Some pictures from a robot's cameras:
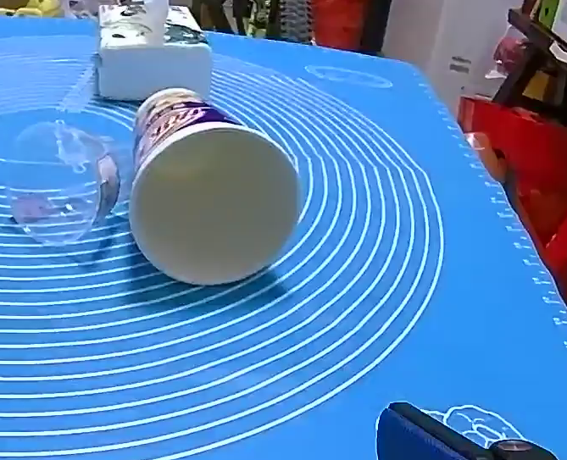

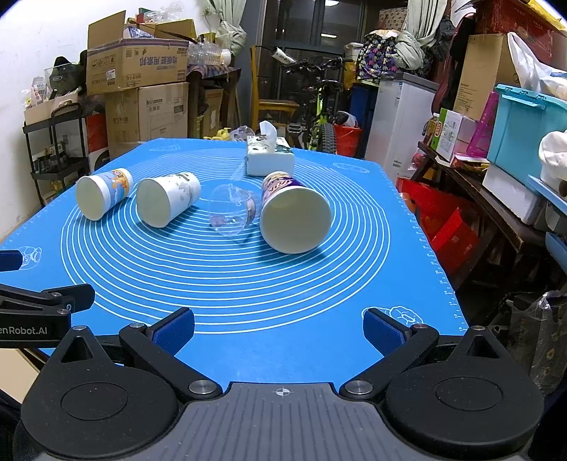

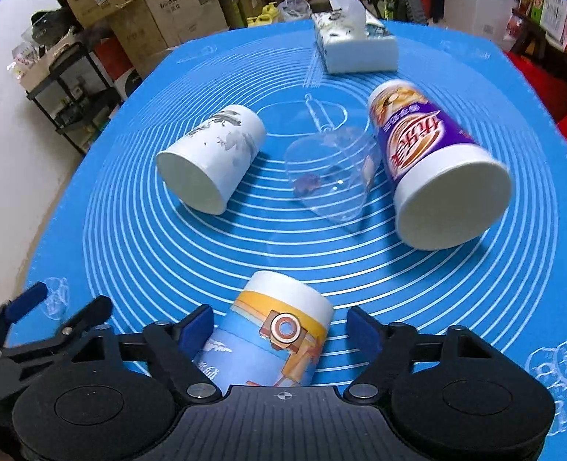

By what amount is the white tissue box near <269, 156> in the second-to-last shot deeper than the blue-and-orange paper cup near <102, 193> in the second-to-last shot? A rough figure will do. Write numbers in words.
One hundred sixty-seven millimetres.
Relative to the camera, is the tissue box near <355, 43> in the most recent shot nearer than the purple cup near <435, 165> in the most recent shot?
No.
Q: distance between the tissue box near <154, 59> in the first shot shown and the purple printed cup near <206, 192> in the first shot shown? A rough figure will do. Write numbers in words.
Two hundred thirty-six millimetres.
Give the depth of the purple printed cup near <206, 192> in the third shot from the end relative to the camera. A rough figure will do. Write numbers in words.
Two hundred ninety millimetres.
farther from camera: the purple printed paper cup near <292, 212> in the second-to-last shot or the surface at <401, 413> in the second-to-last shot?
The purple printed paper cup near <292, 212> in the second-to-last shot.
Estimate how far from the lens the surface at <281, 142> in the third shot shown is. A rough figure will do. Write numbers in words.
Two hundred fifty-four millimetres.
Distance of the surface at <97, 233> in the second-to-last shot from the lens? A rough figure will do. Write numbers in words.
Three hundred eight millimetres.
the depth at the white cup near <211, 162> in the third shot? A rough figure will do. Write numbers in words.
One hundred eighty-two millimetres.
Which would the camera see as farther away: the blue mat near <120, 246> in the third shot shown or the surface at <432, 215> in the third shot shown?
The blue mat near <120, 246> in the third shot shown.
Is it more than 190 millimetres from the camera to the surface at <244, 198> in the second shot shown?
Yes.
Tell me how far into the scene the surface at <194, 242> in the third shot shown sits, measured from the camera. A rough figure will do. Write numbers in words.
Two hundred eighteen millimetres.
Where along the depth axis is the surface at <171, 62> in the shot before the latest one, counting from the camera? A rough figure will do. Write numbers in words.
Nine hundred sixty millimetres.
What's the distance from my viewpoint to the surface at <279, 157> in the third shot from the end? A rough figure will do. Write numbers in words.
Two hundred ninety-three millimetres.
